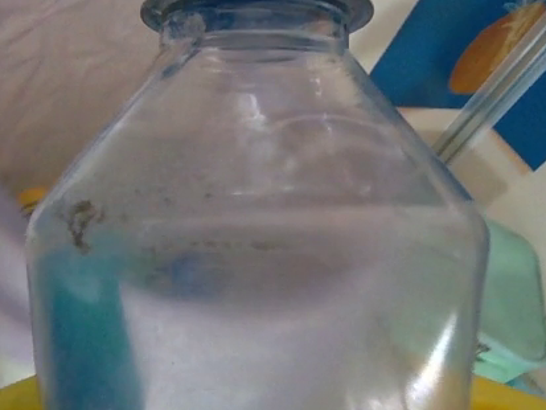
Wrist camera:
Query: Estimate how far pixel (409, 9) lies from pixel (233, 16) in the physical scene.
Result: 589 millimetres
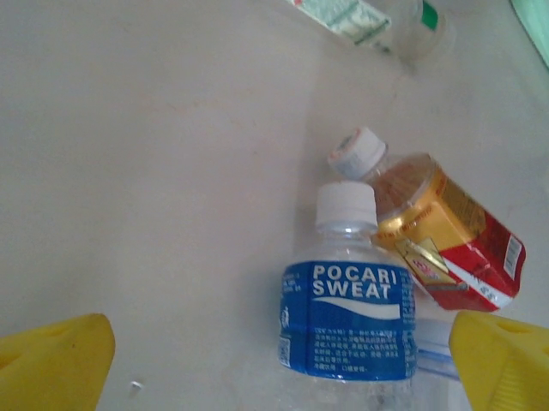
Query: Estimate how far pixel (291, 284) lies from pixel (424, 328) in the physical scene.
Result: 95 millimetres
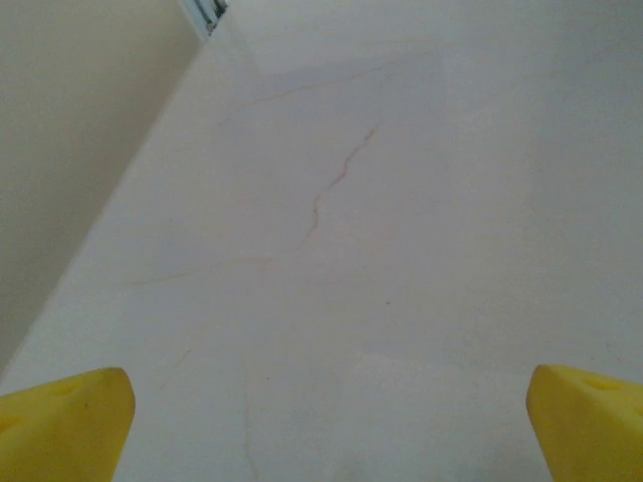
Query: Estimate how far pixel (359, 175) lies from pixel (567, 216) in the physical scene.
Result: 114 millimetres
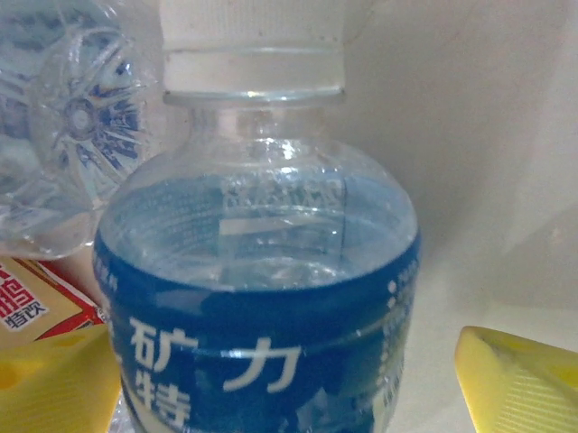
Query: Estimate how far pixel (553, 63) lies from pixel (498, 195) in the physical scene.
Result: 30 millimetres
